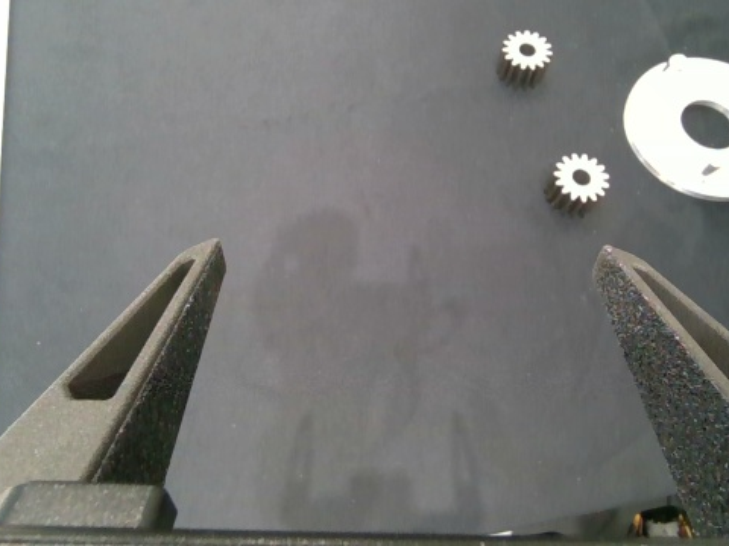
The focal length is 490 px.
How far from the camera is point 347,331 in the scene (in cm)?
36.5

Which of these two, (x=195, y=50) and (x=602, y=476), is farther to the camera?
(x=195, y=50)

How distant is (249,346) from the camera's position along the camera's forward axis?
361mm

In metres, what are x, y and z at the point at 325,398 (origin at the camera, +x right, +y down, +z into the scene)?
(-0.027, 0.089, 0.349)

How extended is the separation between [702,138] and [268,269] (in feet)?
1.260

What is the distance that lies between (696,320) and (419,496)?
272mm

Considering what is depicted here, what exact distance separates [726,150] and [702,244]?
0.294ft

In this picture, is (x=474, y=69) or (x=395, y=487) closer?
(x=395, y=487)

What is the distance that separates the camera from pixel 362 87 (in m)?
0.437

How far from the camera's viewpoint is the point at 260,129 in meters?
0.422

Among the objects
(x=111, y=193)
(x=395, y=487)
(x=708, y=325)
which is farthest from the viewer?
(x=111, y=193)

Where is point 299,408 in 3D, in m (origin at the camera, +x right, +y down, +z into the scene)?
(-0.045, 0.096, 0.347)

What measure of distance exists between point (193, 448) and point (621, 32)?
51.3 cm

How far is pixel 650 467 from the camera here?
0.333 metres

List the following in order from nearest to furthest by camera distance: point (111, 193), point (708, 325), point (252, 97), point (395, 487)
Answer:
point (708, 325), point (395, 487), point (111, 193), point (252, 97)

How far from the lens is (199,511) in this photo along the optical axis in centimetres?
32.5

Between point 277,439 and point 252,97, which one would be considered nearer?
point 277,439

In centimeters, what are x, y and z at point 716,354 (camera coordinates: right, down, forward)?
(6.7, 1.6, 9.3)

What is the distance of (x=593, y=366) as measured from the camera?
0.356 m

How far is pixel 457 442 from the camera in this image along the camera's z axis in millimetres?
339

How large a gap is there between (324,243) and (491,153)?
161 mm

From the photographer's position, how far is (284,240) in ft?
1.275

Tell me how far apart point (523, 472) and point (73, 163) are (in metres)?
0.426
